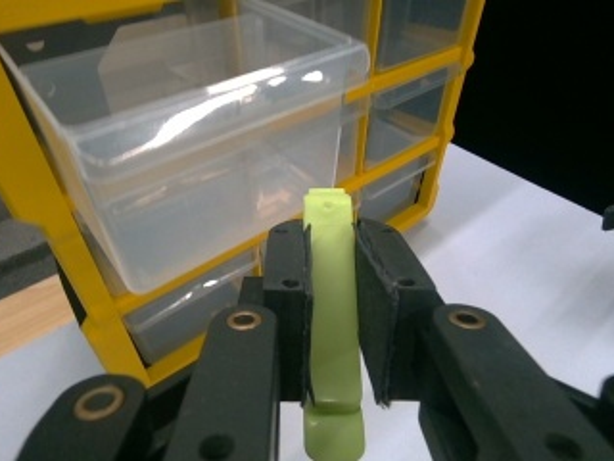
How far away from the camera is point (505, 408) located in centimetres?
5.3

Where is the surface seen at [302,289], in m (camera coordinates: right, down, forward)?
(-0.001, 0.011, 0.076)

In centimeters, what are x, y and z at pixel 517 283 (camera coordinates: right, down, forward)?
(22.9, 5.8, 46.4)

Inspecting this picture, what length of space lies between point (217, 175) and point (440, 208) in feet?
1.434

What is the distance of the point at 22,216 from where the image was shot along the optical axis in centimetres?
19.9

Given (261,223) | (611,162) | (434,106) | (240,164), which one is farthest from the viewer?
(611,162)

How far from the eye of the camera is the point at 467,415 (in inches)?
2.29

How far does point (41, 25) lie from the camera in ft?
0.555

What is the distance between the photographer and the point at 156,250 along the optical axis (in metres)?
0.173

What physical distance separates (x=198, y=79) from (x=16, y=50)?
3.10 inches

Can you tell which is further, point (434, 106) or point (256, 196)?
point (434, 106)

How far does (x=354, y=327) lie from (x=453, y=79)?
0.396m

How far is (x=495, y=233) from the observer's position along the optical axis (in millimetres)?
524

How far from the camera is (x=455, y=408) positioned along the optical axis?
0.214ft

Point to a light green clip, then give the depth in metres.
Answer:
[332, 317], 0.089 metres

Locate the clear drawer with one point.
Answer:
(196,145)

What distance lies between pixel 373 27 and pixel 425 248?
272 mm

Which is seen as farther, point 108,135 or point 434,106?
point 434,106

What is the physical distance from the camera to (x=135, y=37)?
8.09 inches
